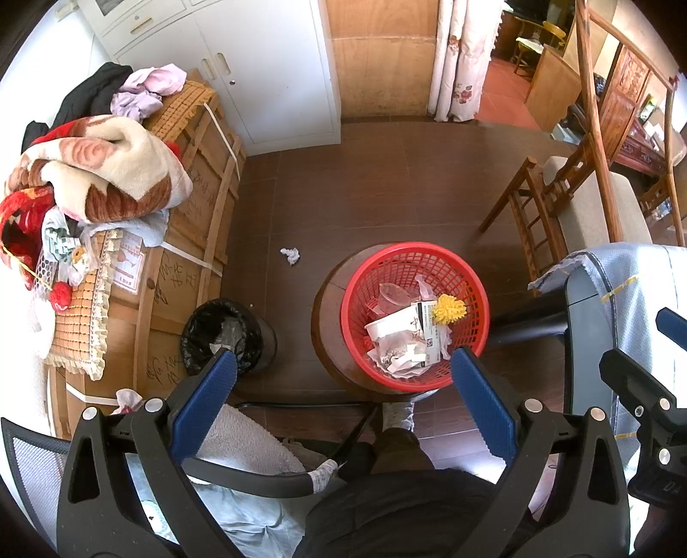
Estimate how far from the lens the surface at x=210, y=456 is. In cm, please.

Looks like 27.7 centimetres.

whats closer to the camera the surface at x=323, y=197 or the surface at x=371, y=404

The nearer one is the surface at x=371, y=404.

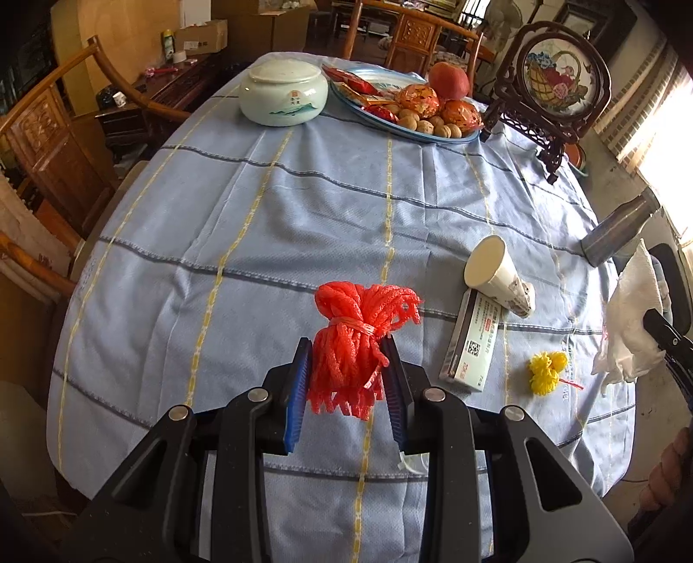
Estimate how far from the lens the surface at x=416, y=420 is. In cm, please.

Looks like 6.9 centimetres.

whats closer to the camera the surface at x=348, y=399 or the surface at x=300, y=485

The nearer one is the surface at x=348, y=399.

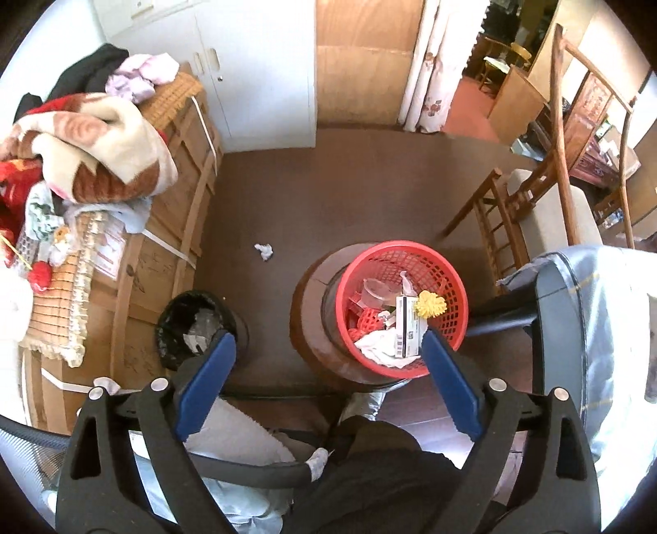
Estimate how far from the lens the surface at x=338, y=272 is. In cm, please.

Looks like 56.7 centimetres.

whats closer to the camera the surface at x=249, y=199 or the surface at x=354, y=377

The nearer one is the surface at x=354, y=377.

